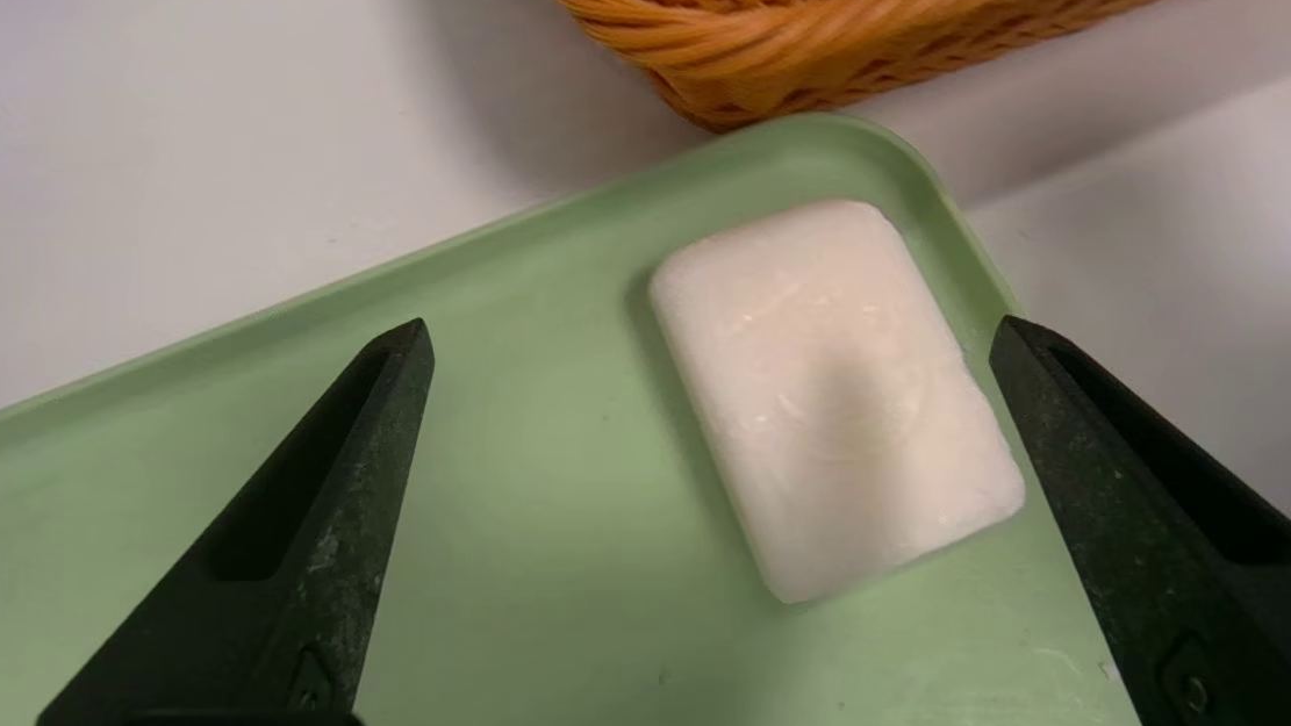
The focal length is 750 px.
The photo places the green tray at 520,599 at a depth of 7.1 in.
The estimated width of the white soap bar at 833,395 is 2.5 in.
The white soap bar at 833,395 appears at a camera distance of 6.5 in.
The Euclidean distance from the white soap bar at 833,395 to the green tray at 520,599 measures 3.5 in.
